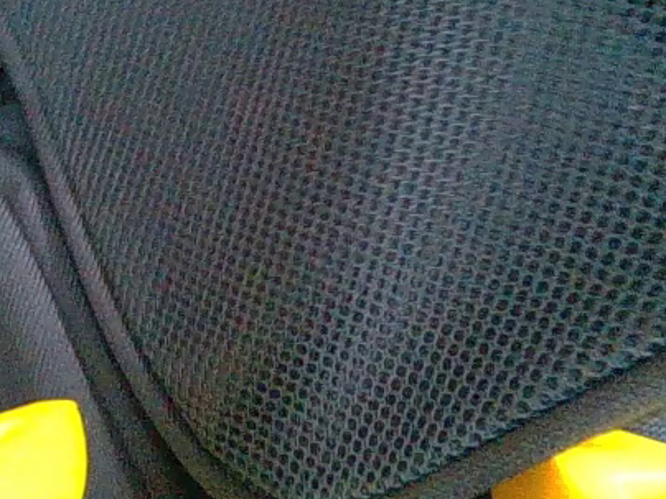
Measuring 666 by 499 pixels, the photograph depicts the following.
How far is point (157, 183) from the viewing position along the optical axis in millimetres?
119

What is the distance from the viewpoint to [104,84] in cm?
12.5

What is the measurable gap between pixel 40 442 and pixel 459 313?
5.8 centimetres

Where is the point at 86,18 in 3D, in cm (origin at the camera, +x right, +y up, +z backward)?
(-5.1, 4.8, -12.8)

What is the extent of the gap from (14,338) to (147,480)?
0.04 m

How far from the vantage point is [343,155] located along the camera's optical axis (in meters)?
0.10

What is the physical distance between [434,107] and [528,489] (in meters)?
0.06

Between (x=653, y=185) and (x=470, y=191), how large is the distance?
0.077 feet

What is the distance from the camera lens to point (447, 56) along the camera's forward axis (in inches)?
3.99

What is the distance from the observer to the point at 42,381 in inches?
4.93

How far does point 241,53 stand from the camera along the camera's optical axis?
4.55 inches

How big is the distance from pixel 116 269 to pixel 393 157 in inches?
2.20

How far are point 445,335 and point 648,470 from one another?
29 mm

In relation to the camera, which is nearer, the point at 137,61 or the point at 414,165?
the point at 414,165

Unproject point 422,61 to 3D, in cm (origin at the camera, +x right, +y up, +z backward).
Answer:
(1.4, 3.0, -10.2)

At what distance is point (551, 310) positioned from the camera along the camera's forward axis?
8.9cm

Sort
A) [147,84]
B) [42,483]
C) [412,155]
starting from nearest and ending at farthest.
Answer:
[42,483], [412,155], [147,84]

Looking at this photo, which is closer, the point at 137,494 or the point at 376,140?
the point at 376,140

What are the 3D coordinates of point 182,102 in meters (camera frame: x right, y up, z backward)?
(-0.028, 0.027, -0.119)

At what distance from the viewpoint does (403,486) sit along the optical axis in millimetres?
90

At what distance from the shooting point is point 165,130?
12.0 cm

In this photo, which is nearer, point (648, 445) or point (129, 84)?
point (648, 445)

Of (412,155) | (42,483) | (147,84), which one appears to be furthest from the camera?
(147,84)
